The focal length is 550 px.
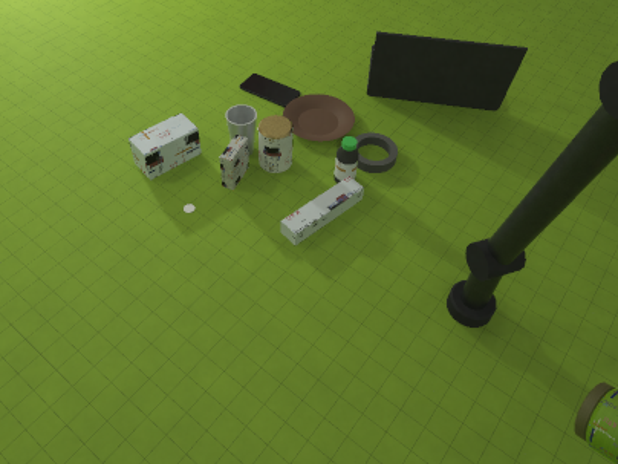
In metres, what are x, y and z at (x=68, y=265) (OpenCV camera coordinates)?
(-0.455, 0.064, 1.029)

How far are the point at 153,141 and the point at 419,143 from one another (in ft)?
1.980

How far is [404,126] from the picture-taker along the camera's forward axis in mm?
1316

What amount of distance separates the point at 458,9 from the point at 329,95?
61.7 cm

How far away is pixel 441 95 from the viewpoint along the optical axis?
1.341 metres

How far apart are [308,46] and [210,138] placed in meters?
0.450

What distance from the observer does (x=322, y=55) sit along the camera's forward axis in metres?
1.479

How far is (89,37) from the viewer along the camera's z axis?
58.55 inches

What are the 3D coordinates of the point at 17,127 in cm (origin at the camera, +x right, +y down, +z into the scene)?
(-68.7, -24.3, 125.0)

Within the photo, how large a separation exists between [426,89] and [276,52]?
43.0 cm

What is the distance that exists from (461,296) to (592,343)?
0.772 ft

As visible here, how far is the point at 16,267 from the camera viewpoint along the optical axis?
1.021 metres

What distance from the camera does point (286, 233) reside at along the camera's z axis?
1083 millimetres

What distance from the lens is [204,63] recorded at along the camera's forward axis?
1.435 m

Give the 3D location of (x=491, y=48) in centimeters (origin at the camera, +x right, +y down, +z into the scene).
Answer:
(39.8, -40.0, 118.8)

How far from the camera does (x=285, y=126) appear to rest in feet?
3.719

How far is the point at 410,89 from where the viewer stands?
52.64 inches
